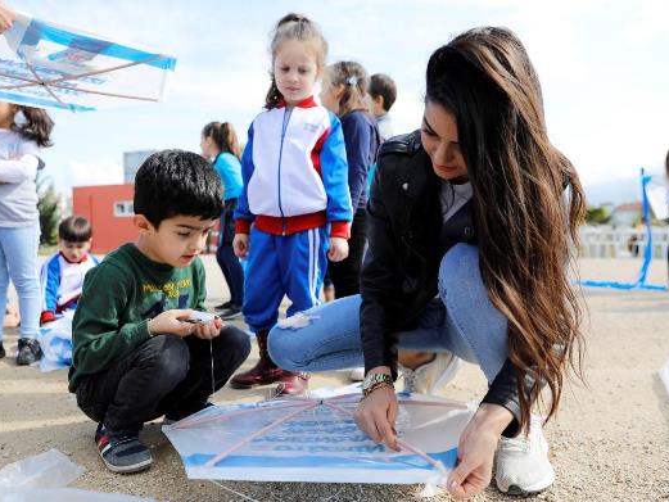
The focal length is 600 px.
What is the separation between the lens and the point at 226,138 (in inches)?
177

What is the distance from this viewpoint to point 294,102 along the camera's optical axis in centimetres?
240

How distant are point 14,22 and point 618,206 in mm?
38375

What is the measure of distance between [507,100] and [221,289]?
5.11m

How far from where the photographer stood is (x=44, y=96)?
8.94 ft

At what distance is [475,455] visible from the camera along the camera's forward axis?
3.68 ft

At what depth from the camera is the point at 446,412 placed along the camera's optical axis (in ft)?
5.00

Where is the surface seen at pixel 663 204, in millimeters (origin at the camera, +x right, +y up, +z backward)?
(3071, 432, -5647)

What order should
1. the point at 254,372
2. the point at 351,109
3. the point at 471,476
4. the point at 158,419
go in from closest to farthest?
1. the point at 471,476
2. the point at 158,419
3. the point at 254,372
4. the point at 351,109

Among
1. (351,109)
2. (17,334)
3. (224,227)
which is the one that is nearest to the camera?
(351,109)

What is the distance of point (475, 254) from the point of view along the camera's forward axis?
1.42 meters

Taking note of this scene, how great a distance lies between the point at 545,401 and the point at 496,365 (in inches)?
34.0

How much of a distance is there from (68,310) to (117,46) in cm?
163

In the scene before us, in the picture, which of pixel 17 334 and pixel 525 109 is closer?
pixel 525 109

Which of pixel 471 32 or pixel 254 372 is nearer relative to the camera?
pixel 471 32

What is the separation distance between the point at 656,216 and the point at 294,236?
4513 mm

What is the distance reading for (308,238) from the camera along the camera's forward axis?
2.33 metres

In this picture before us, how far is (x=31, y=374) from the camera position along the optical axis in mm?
2522

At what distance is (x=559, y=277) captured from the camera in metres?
1.29

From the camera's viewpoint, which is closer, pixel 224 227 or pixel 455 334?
pixel 455 334

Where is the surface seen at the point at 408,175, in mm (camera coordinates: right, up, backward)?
(183, 187, -1479)

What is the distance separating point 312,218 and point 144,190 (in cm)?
87

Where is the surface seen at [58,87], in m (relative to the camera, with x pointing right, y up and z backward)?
(-1.24, 0.73, -2.66)
